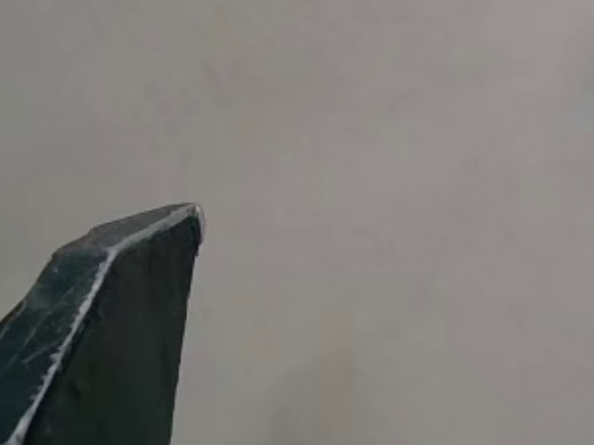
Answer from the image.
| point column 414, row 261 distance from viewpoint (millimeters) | 163 |
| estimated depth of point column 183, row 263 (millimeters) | 98 |
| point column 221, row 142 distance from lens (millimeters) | 176 |
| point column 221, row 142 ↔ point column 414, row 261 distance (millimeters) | 50 |
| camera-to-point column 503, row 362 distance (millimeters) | 153 |
